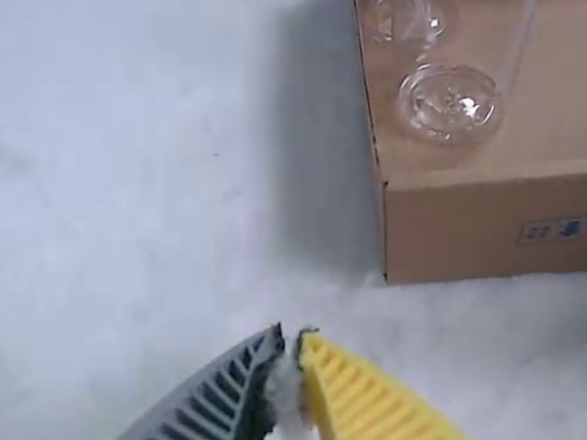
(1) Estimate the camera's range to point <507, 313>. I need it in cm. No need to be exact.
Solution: Around 18 centimeters
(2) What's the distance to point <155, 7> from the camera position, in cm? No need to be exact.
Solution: Around 28 centimeters
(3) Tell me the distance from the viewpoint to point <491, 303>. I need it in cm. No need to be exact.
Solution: Around 18 centimeters
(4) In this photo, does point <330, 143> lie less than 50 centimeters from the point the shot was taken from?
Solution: Yep
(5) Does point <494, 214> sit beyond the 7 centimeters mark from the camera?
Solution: Yep
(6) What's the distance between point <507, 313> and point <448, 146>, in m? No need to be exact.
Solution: Around 0.07 meters
